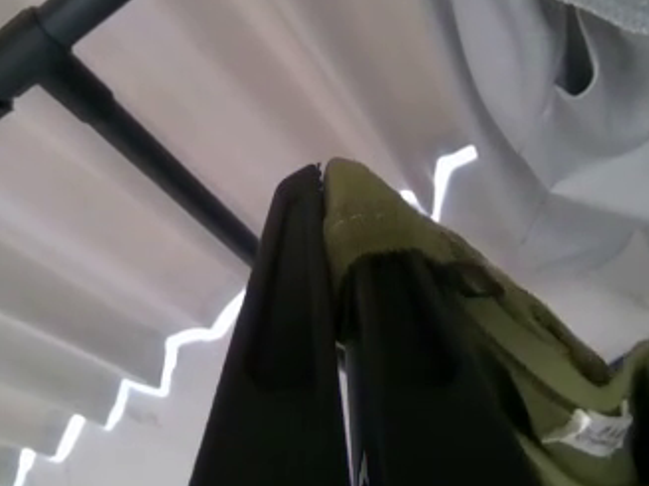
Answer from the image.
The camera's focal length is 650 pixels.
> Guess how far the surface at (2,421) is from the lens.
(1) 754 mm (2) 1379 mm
2
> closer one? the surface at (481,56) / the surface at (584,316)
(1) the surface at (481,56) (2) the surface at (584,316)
1
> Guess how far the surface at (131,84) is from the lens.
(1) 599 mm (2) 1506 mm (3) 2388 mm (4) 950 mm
4
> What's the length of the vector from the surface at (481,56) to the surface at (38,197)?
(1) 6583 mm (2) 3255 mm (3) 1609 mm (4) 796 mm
4
